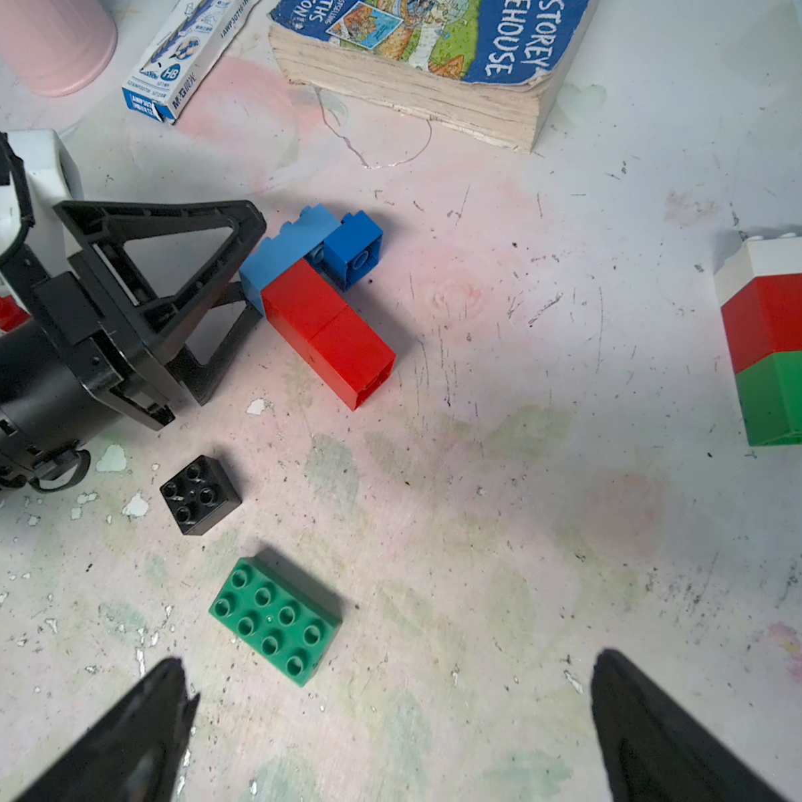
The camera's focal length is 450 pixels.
The arm's lateral step to align the jaws with the long green brick seen at x=262, y=608 is six centimetres left.
Moving straight along its axis, the tool tip reaches the level of the long green brick seen at x=262, y=608 after eleven centimetres.
